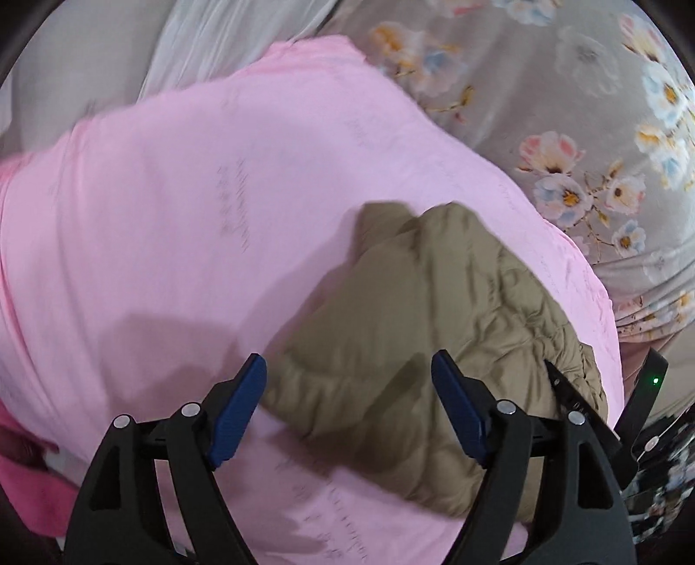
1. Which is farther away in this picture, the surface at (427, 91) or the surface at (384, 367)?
the surface at (427, 91)
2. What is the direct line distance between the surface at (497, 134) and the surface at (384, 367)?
31.2 in
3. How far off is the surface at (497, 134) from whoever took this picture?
23.8 in
